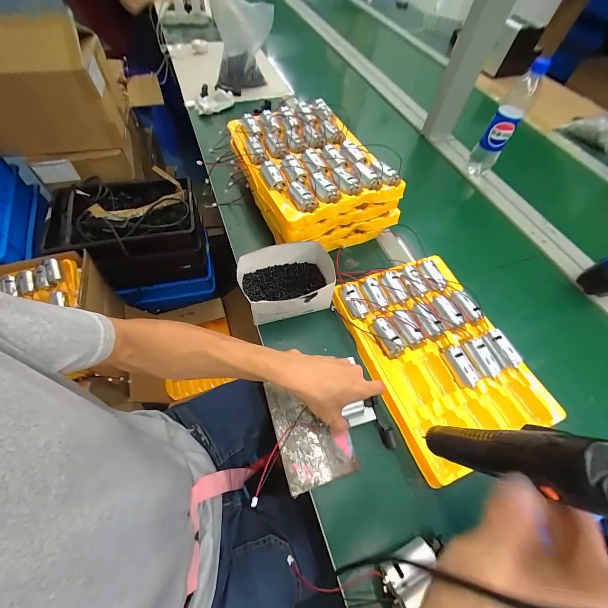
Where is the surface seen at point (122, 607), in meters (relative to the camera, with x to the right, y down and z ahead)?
(-0.136, 0.226, 0.207)

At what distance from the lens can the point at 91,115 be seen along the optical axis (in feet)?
2.54

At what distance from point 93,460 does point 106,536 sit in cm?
6.0

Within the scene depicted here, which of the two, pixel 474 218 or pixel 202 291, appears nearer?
pixel 474 218

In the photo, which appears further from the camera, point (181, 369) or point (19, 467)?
point (181, 369)

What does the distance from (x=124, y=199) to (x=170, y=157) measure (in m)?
0.98

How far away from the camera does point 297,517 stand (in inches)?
18.77

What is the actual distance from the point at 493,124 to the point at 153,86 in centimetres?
120.1

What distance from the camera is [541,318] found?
2.094 ft

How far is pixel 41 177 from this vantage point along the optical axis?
0.82m

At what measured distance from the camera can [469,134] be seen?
122.2 cm

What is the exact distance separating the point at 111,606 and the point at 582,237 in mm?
1491

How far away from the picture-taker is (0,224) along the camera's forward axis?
729 millimetres

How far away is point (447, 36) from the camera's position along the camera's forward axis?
134.4 cm

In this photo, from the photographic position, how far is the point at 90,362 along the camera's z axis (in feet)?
0.94

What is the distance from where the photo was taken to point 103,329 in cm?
30.1

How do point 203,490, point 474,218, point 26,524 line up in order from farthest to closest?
point 474,218, point 203,490, point 26,524

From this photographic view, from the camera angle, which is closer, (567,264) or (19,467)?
(19,467)

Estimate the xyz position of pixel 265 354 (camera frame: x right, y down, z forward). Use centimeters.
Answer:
(-4.6, 6.0, 32.9)

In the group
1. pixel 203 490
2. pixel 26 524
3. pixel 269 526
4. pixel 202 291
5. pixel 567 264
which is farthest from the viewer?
pixel 202 291

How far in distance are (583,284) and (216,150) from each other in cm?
86.8

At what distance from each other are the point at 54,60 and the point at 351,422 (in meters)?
1.02

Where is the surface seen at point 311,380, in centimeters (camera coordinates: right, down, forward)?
(0.9, 8.7, 31.7)
